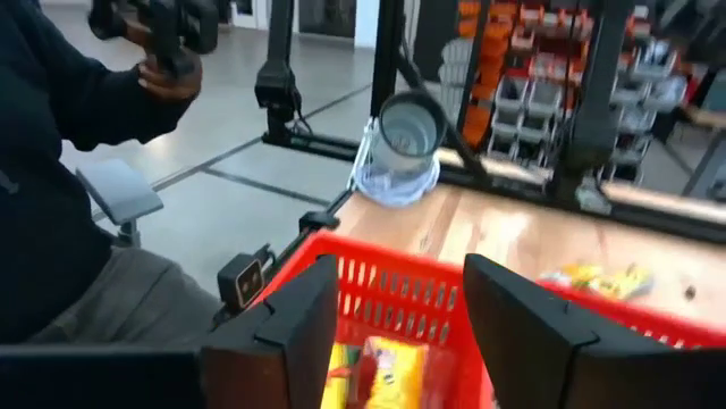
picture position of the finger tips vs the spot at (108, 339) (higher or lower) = higher
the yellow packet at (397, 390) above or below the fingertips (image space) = below
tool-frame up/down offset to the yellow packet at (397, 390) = down: 3.6 in
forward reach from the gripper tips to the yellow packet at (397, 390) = 1.6 in
